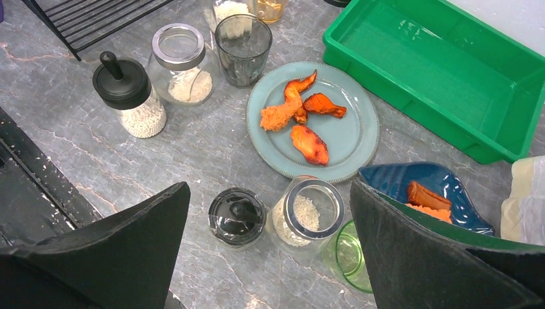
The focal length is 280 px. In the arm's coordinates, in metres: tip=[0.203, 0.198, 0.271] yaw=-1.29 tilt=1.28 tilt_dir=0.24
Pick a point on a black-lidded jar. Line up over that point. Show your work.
Black-lidded jar: pixel (236, 217)
Going straight down, the gripper lands at: (252, 226)
Gap right in the image ≈ -0.017 m
Gap up in the image ≈ 0.009 m
Image right, in the arm's axes = (cos(yaw), sin(yaw)) = (cos(-1.29), sin(-1.29)) = (0.277, -0.961)
Image up, in the arm's axes = (-sin(yaw), cos(yaw)) = (0.961, 0.277)
Move = gap right × image right + gap up × image up = -0.017 × (0.277, -0.961) + 0.009 × (0.961, 0.277) = (0.004, 0.019) m
Goal = tip + move = (0.203, 0.198) + (0.004, 0.019) = (0.207, 0.217) m
Length of the move = √(0.004² + 0.019²) = 0.019 m
Lined up to begin with (within 0.02 m)? 0.019 < 0.02, so yes
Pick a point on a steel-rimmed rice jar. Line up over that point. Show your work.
Steel-rimmed rice jar: pixel (309, 215)
Going straight down, the gripper lands at: (252, 226)
Gap right in the image ≈ 0.063 m
Gap up in the image ≈ 0.013 m
Image right, in the arm's axes = (cos(yaw), sin(yaw)) = (cos(-1.29), sin(-1.29)) = (0.277, -0.961)
Image up, in the arm's axes = (-sin(yaw), cos(yaw)) = (0.961, 0.277)
Move = gap right × image right + gap up × image up = 0.063 × (0.277, -0.961) + 0.013 × (0.961, 0.277) = (0.030, -0.057) m
Goal = tip + move = (0.203, 0.198) + (0.030, -0.057) = (0.233, 0.141) m
Length of the move = √(0.030² + (-0.057)²) = 0.064 m
Lined up to begin with (within 0.02 m)? 0.064 ≥ 0.02, so no
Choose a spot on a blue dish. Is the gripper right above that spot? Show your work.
Blue dish: pixel (437, 187)
Going straight down, the gripper lands at: (252, 226)
Gap right in the image ≈ 0.289 m
Gap up in the image ≈ 0.075 m
Image right, in the arm's axes = (cos(yaw), sin(yaw)) = (cos(-1.29), sin(-1.29)) = (0.277, -0.961)
Image up, in the arm's axes = (-sin(yaw), cos(yaw)) = (0.961, 0.277)
Move = gap right × image right + gap up × image up = 0.289 × (0.277, -0.961) + 0.075 × (0.961, 0.277) = (0.152, -0.257) m
Goal = tip + move = (0.203, 0.198) + (0.152, -0.257) = (0.355, -0.059) m
Length of the move = √(0.152² + (-0.257)²) = 0.299 m
Lined up (within 0.02 m)? 0.299 ≥ 0.02, so no
